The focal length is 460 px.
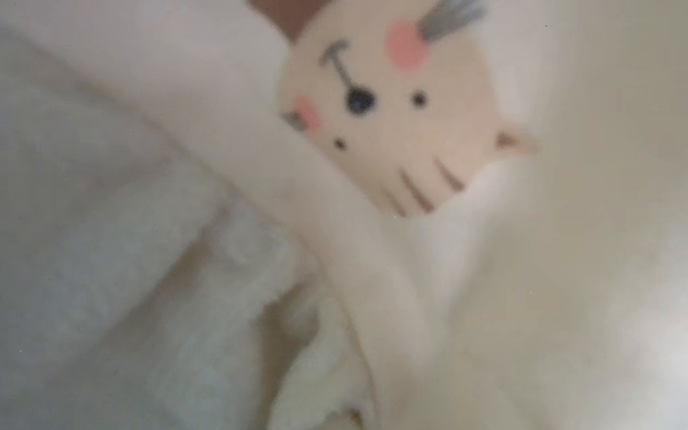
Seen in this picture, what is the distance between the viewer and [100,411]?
7.6cm

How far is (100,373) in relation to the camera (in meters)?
0.076

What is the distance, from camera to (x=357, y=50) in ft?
0.195

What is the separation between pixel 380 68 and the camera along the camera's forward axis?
2.35 inches

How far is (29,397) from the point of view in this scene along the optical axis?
0.075 meters

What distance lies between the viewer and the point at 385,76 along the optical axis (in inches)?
2.35

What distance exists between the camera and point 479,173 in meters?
0.061

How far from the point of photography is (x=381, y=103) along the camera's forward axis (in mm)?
61
